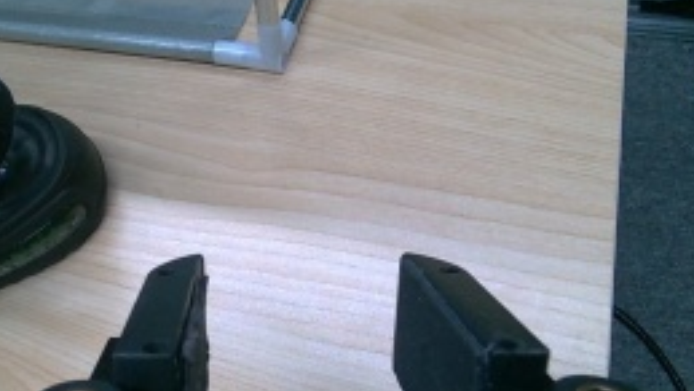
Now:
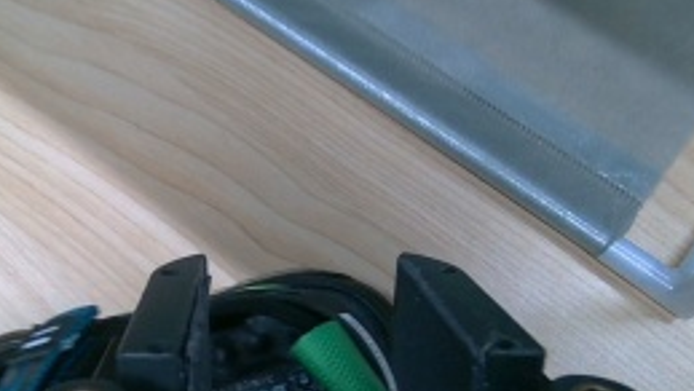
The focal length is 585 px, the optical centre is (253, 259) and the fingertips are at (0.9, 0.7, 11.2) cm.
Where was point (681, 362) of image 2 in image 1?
[295, 96]
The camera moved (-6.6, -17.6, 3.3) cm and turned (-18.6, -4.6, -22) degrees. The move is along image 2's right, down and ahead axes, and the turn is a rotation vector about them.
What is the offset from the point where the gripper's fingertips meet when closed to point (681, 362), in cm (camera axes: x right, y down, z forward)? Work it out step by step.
In image 1: (295, 96)
Lens distortion: small
With the camera's turn undone = (295, 96) rotated by (18.6, 4.6, 22) degrees = (461, -92)
Disparity in y = -92 − 362 = -454 px
Pixels from centre = -92 − 259 = -351 px
Depth = (focal length × move down − pixels from centre × move ahead) ÷ disparity = (585 × (-17.6) − (-351) × 3.3) ÷ (-454) = (-10296 − (-1158.3)) ÷ (-454) = -9137.7 ÷ (-454) = 20.1 cm
Right of the camera ≈ 14.9 cm
Down from the camera ≈ 3.6 cm
Offset = (right, down, depth) − fingertips = (14.9, 3.6, 20.1) − (0.9, 0.7, 11.2) = (14.0, 2.9, 8.9) cm
Would closing now pinch that exact spot? no
